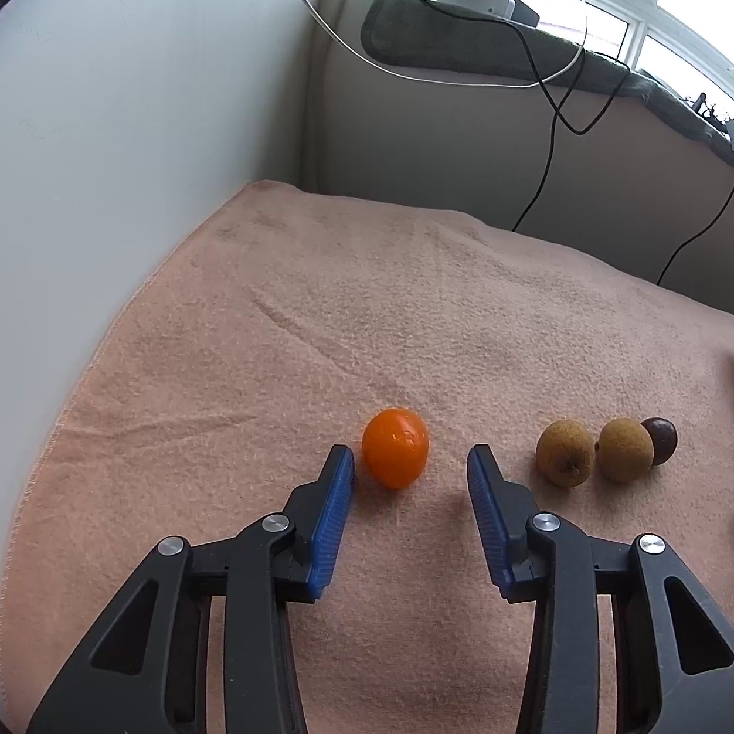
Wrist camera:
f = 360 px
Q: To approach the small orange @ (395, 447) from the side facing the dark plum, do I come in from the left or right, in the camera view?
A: right
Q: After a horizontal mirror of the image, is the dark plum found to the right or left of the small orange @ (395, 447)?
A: left
